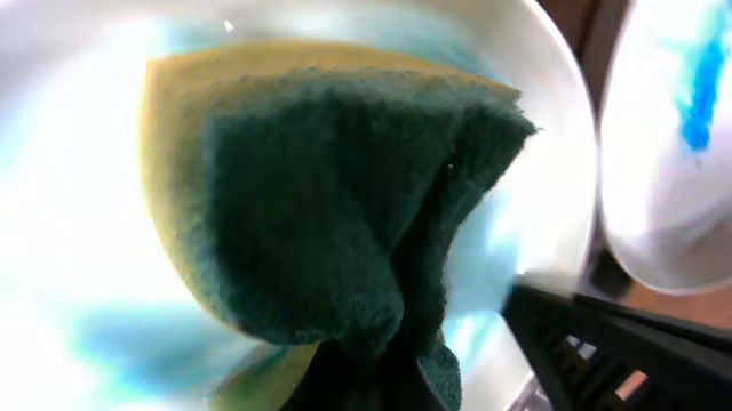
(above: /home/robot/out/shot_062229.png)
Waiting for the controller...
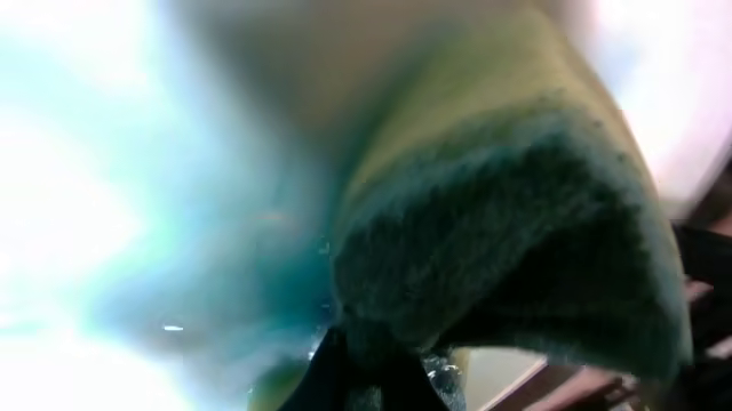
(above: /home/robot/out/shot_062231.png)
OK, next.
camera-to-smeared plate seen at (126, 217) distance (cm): 6
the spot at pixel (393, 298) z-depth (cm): 8
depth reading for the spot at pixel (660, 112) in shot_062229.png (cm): 17
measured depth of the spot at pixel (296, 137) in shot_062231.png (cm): 7
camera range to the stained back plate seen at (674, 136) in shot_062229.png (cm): 18
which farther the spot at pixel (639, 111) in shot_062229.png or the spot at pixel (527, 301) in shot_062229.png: spot at pixel (639, 111) in shot_062229.png
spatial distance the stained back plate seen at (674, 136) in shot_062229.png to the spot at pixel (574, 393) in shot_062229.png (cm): 14
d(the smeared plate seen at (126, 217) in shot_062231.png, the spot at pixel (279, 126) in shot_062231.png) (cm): 3
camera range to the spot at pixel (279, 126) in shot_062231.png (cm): 6
